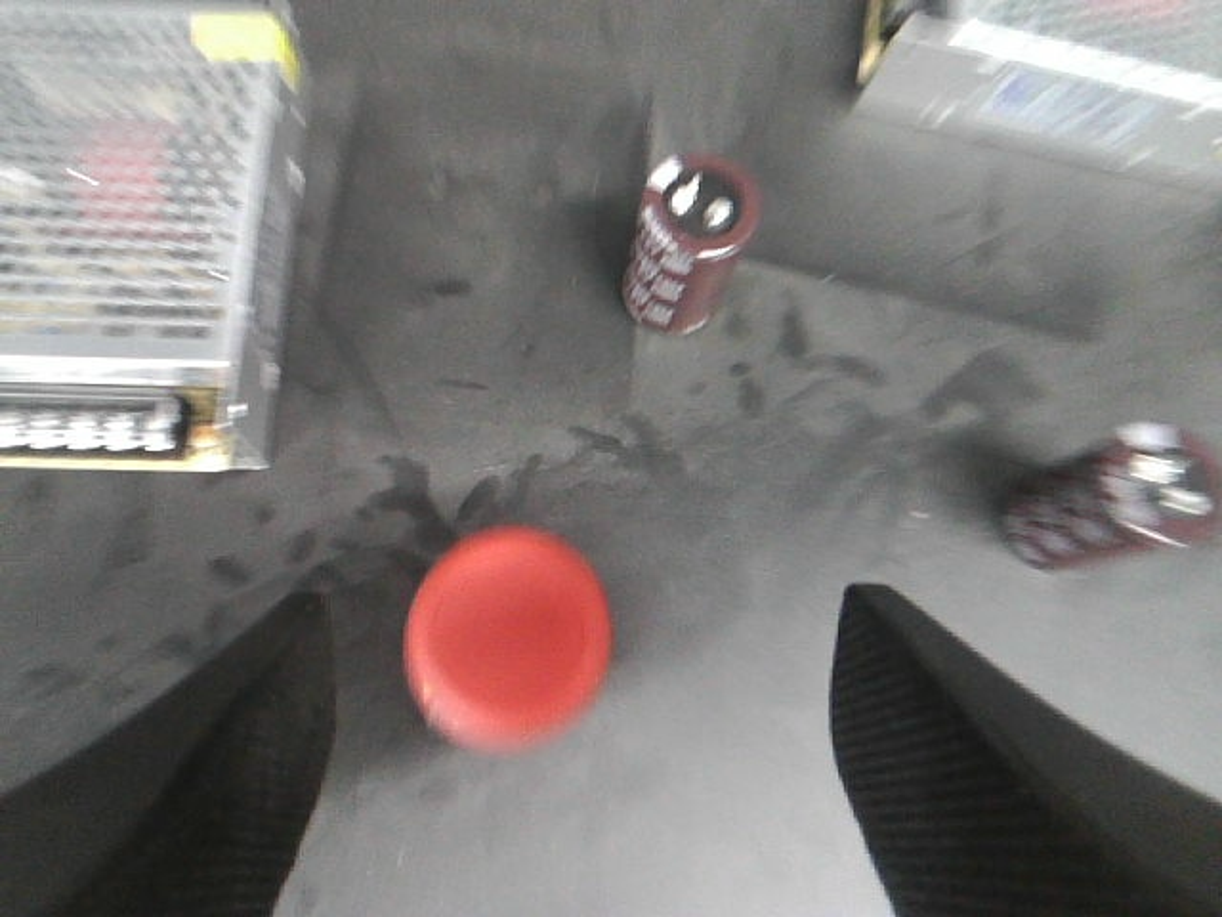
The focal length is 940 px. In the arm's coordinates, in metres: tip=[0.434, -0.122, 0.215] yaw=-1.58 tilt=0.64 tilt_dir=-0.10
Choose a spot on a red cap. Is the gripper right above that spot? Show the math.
Red cap: at (510, 637)
Where the gripper would land: (560, 654)
Error right in the picture ≈ -0.009 m
Error up in the picture ≈ 0.003 m
Picture right, in the arm's axes = (cos(yaw), sin(yaw)) = (cos(-1.58), sin(-1.58)) = (-0.009, -1.000)
Picture up, in the arm's axes = (-sin(yaw), cos(yaw)) = (1.000, -0.009)
Move = error right × picture right + error up × picture up = -0.009 × (-0.009, -1.000) + 0.003 × (1.000, -0.009) = (0.003, 0.009) m
Goal = tip + move = (0.434, -0.122) + (0.003, 0.009) = (0.437, -0.113) m
Length of the move = √(0.003² + 0.009²) = 0.009 m
Lined up (within 0.02 m)? 0.009 < 0.02, so yes
